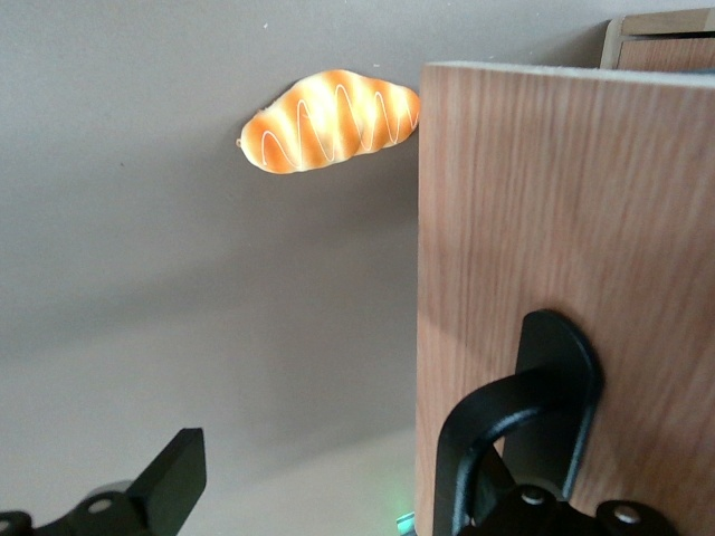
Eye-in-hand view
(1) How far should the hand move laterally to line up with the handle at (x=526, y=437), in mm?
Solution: 67 mm right.
